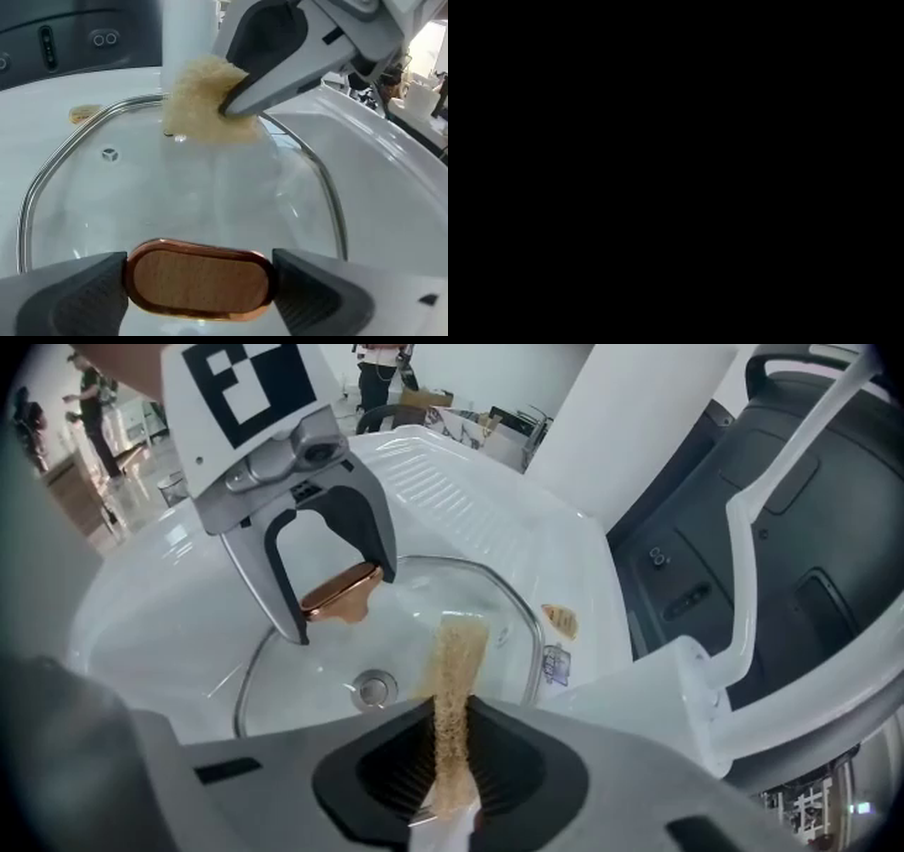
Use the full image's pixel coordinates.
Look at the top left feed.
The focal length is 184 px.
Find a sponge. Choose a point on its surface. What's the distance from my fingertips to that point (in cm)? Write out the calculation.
Where the fingertips would meet: pixel (212, 242), depth ≈ 11.0 cm
Sponge: pixel (200, 99), depth ≈ 12.6 cm
Forward = object depth - fingertip depth = 12.6 - 11.0 = 1.6 cm
Right of the fingertips ≈ -0.7 cm
Down from the fingertips ≈ -9.5 cm
Total distance = sqrt(forward^2 + right^2 + down^2) = sqrt(1.6^2 + (-0.7)^2 + (-9.5)^2) = 9.7 cm
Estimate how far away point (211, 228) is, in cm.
25.2
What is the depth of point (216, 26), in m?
0.160
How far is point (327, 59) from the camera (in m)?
0.093
